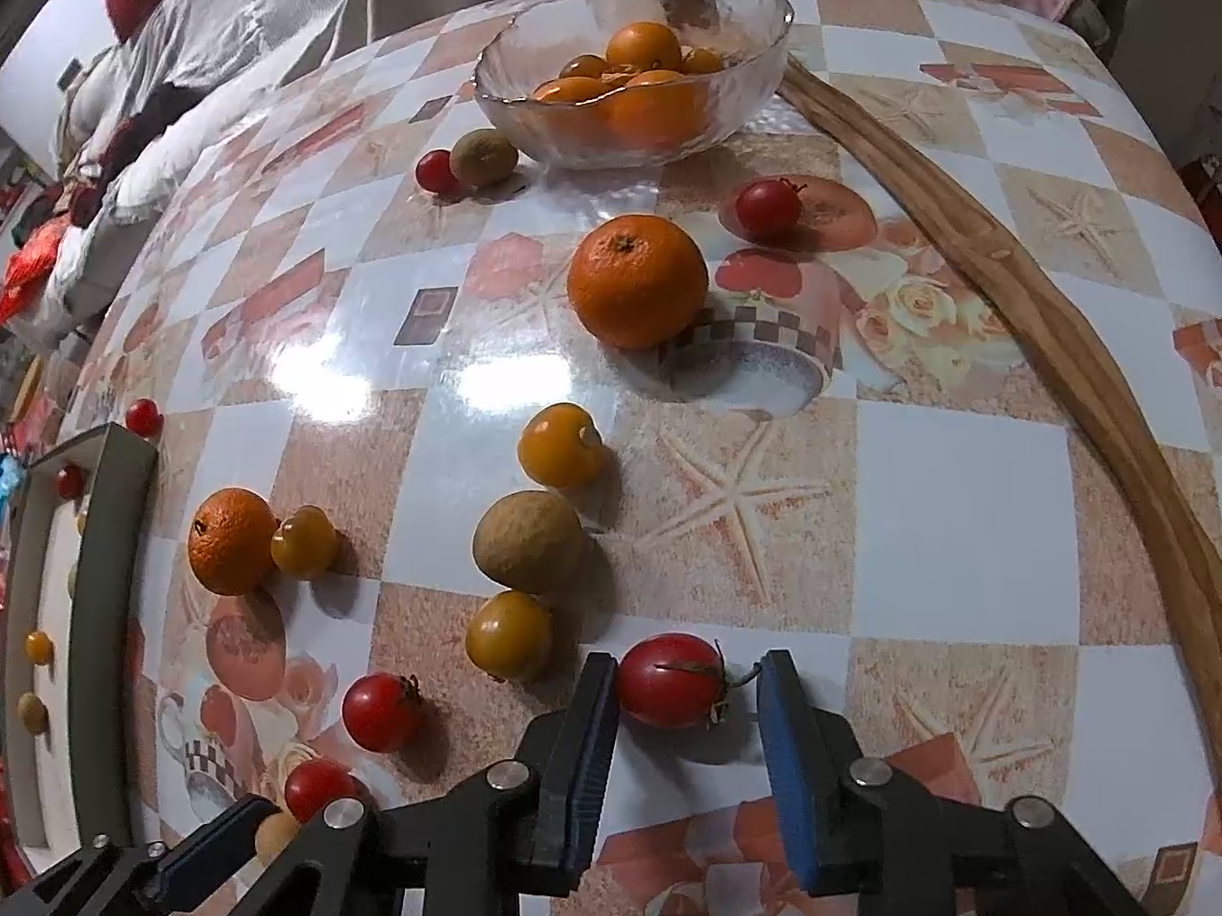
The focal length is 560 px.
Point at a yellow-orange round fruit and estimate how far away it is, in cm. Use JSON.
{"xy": [636, 275], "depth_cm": 12.9}
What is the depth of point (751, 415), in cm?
14.6
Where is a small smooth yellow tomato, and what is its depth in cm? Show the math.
Location: (561, 450)
Opposite edges: (542, 410), (576, 486)
Apparent size = sqrt((576 - 542)**2 + (486 - 410)**2) = 83 px
Real size ~ 2.1 cm
Distance = focal length * real size / apparent size = 560 * 2.1 / 83 = 14.2 cm
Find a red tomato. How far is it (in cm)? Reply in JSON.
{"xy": [381, 706], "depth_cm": 11.9}
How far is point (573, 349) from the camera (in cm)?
15.8
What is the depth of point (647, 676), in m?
0.11
